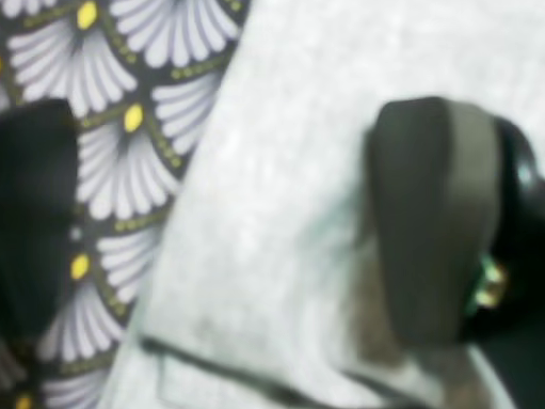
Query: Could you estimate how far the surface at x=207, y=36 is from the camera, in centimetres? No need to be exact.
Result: 14 centimetres
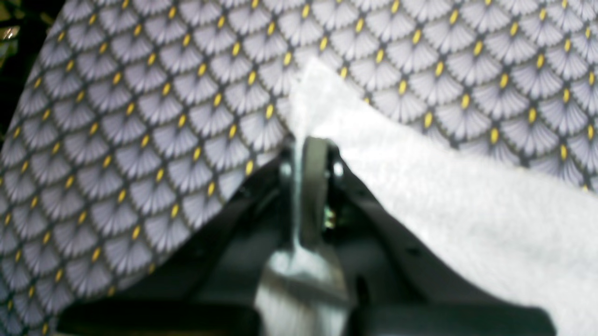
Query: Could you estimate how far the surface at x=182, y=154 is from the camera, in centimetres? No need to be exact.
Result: 17 centimetres
